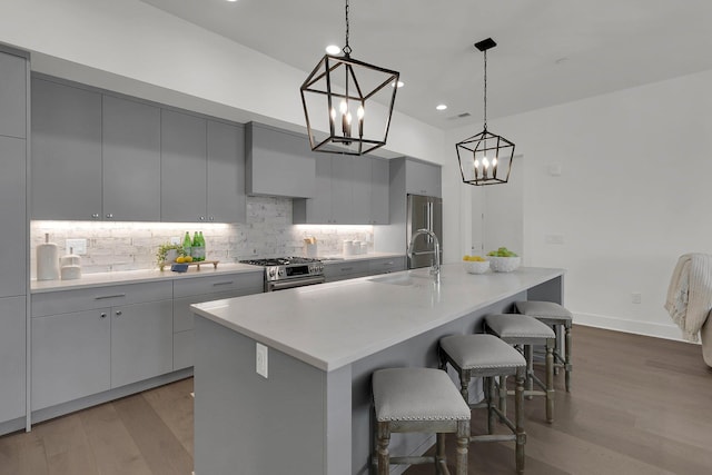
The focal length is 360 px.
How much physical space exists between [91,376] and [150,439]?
2.57 feet

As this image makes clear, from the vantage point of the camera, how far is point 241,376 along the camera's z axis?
1.49 meters

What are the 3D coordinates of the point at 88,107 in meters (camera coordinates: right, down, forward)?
(-2.07, -1.01, 2.78)

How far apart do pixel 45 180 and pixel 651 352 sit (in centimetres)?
568

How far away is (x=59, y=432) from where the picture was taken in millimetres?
2307

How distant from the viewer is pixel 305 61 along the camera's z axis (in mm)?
3562

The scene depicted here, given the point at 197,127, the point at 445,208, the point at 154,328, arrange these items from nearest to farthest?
1. the point at 154,328
2. the point at 197,127
3. the point at 445,208

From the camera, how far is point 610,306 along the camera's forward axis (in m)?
4.56

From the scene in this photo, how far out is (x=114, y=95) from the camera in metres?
2.89

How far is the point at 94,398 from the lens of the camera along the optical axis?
8.70 feet

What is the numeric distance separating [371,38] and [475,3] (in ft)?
2.93

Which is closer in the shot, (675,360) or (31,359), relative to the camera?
(31,359)

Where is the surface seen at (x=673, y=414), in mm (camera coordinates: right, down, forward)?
(2205, 1228, 2492)

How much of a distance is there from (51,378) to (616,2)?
190 inches

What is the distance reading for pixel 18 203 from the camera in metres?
2.26

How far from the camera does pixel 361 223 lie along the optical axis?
16.8 ft

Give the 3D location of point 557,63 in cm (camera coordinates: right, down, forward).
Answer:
(207, -178, 368)

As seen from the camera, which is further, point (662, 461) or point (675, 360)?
point (675, 360)

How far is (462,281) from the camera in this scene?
263 cm

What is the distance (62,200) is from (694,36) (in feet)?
17.9

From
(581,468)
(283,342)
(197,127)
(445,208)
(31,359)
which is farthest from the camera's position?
(445,208)

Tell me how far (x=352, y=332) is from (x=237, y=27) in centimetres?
282

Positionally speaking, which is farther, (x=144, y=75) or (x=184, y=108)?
(x=184, y=108)
